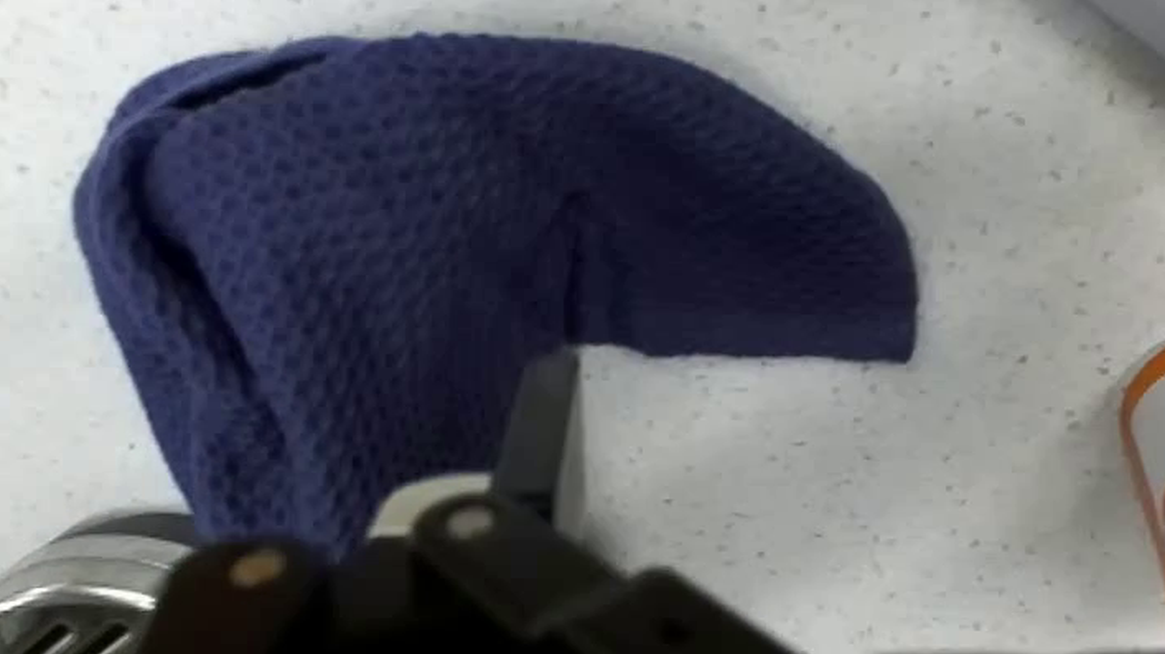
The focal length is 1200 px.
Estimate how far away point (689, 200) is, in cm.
28.9
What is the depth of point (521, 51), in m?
0.244
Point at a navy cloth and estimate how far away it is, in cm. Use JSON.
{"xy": [386, 211], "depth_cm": 24.1}
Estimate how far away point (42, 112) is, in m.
0.320
